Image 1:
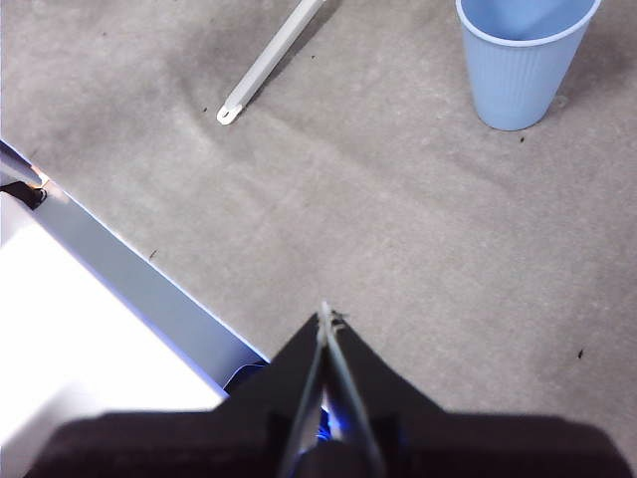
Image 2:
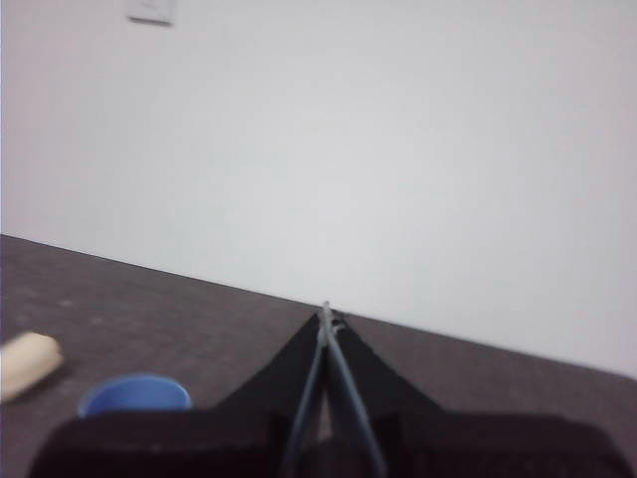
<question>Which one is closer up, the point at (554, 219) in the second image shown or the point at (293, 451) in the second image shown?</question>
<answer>point at (293, 451) in the second image shown</answer>
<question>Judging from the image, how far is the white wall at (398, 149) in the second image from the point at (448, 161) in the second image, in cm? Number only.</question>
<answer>8.3</answer>
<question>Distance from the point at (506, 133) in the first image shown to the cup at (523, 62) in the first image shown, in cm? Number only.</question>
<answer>9.4</answer>
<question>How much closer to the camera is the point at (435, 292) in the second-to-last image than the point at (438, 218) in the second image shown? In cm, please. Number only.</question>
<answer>42.7</answer>
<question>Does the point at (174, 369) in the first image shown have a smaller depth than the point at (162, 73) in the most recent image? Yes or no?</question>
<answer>Yes.</answer>
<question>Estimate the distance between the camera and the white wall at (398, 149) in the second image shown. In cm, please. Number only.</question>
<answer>74.2</answer>
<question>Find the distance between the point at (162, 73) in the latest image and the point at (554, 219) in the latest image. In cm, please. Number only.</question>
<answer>70.0</answer>
